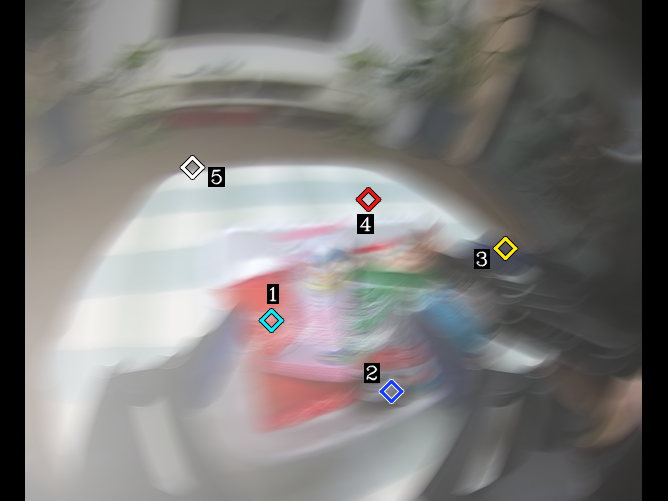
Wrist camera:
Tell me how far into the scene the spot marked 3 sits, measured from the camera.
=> 14.6 centimetres
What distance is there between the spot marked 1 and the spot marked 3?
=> 18.0 centimetres
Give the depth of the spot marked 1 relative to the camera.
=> 14.3 centimetres
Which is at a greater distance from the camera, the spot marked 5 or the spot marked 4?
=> The spot marked 5
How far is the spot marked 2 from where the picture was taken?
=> 12.4 centimetres
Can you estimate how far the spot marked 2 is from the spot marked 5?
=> 131.6 centimetres
